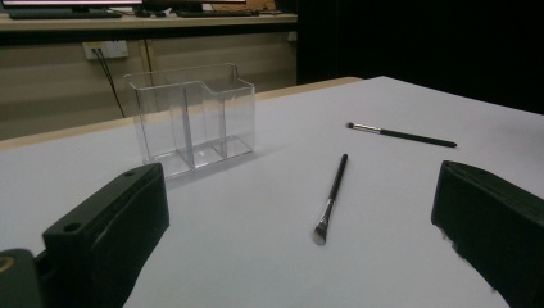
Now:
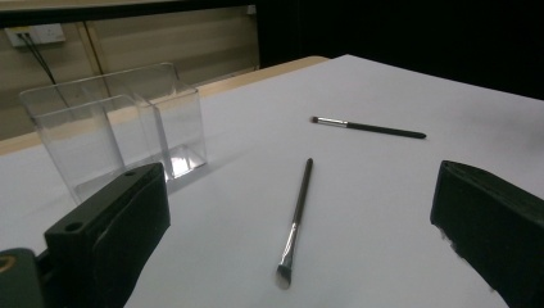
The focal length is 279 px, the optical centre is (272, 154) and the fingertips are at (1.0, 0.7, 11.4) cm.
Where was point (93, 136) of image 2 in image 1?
[165, 122]
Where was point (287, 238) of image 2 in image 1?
[324, 209]
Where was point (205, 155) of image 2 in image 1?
[253, 145]
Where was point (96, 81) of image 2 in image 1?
[176, 73]
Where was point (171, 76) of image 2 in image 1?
[232, 74]
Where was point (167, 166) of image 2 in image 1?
[222, 149]
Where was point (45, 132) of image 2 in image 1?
[142, 105]
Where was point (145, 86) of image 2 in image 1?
[211, 81]
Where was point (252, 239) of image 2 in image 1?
[292, 208]
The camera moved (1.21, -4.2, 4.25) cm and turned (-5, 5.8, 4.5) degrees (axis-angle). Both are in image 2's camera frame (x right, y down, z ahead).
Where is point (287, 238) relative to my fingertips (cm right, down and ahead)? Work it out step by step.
Match in image 1: (324, 209)
Lens distortion: small
With the camera's turn undone = (324, 209) rotated by (5, -5.8, -4.5) degrees = (298, 180)
Shift in y = 180 − 238 = -58 px
Pixels from centre = 180 − 154 = 26 px
Depth = (focal length × move down − pixels from centre × move ahead) / shift = (279 × (-4.2) − 26 × 4.25) / (-58) = (-1171.8 − 110.5) / (-58) = -1282.3 / (-58) = 22.1 cm
Right of the camera = (x − centre x) × depth / focal length = (287 − 272) × 22.1 / 279 = 1.2 cm
Down from the camera = (y − centre y) × depth / focal length = (238 − 154) × 22.1 / 279 = 6.7 cm
From the fingertips = (right, down, depth) − fingertips = (1.2, 6.7, 22.1) − (1.0, 0.7, 11.4) = (0.2, 6.0, 10.7) cm
Would the fingertips close on that exact spot? no
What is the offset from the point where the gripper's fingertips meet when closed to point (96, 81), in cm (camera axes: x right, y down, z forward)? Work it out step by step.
Match in image 1: (176, 73)
Lens distortion: small
With the camera's turn undone = (176, 73) rotated by (5, -5.8, -4.5) degrees = (132, 51)
Shift in x = 132 − 96 = 36 px
Pixels from centre = 132 − 272 = -140 px
Depth = (focal length × move right − pixels from centre × move ahead) / shift = (279 × 1.21 − (-140) × 4.25) / 36 = (337.59 − (-595)) / 36 = 932.59 / 36 = 25.9 cm
Right of the camera ≈ -16.5 cm
Down from the camera ≈ -6.8 cm
From the fingertips = (right, down, depth) − fingertips = (-16.5, -6.8, 25.9) − (1.0, 0.7, 11.4) = (-17.5, -7.5, 14.5) cm
Would the fingertips close on that exact spot? no
